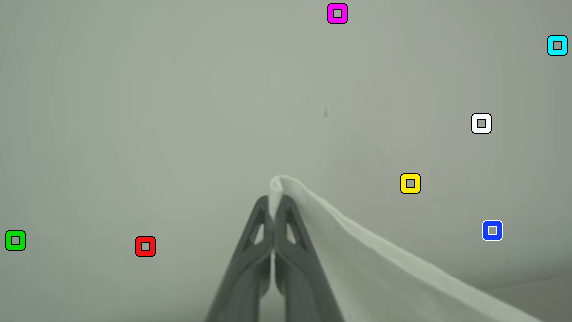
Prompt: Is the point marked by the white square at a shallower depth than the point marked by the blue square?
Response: Yes

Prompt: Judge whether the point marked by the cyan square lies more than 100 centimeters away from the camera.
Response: No

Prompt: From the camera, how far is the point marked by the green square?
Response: ~42.5 centimeters

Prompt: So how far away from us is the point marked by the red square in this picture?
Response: ~45.2 centimeters

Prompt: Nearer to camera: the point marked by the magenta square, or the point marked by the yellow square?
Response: The point marked by the magenta square

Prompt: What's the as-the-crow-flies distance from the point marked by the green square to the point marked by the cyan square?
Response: ~82.9 centimeters

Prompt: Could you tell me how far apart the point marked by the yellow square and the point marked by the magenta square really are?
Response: ~26.3 centimeters

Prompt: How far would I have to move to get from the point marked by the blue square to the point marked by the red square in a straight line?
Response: ~56.9 centimeters

